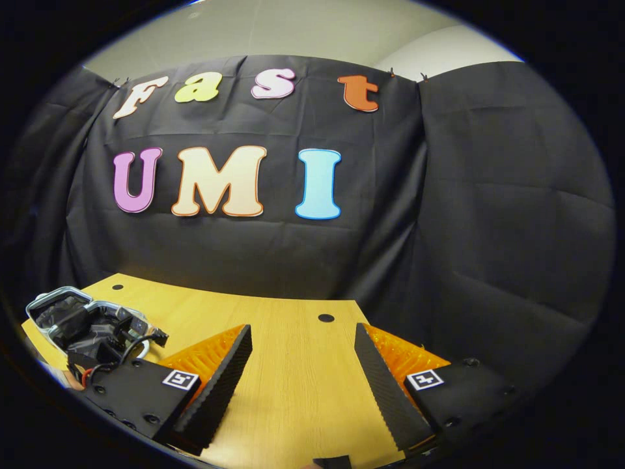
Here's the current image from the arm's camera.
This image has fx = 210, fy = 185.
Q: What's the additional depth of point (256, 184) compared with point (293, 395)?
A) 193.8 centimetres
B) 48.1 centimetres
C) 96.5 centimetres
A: B
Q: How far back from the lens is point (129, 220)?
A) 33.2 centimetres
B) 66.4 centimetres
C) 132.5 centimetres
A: B
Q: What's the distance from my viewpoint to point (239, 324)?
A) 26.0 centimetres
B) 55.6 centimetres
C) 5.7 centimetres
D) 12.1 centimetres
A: B
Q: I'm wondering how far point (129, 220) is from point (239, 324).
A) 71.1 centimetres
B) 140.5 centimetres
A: A
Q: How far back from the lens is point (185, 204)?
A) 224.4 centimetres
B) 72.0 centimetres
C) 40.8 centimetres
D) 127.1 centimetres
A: B
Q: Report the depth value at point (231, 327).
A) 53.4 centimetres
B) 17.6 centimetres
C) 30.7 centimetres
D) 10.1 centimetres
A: A
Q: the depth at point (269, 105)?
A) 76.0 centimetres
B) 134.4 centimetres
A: A
